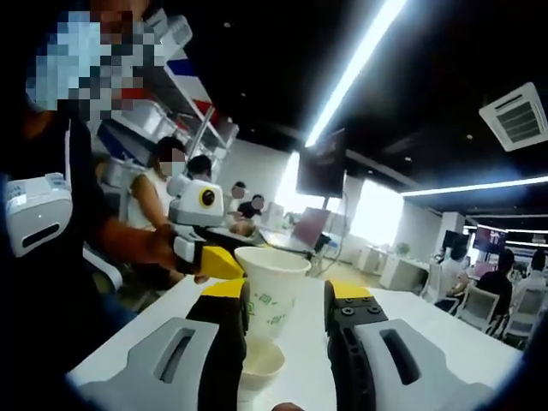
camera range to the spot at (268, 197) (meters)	5.02
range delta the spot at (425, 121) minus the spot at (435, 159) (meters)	-0.79
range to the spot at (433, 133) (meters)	2.04
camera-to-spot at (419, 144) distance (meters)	2.58
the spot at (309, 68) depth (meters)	1.92
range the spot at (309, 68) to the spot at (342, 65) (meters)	0.46
